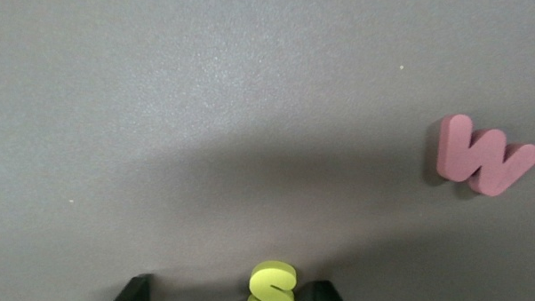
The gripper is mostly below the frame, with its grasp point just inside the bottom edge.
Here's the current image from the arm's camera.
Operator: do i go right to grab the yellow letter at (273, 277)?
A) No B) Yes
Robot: B
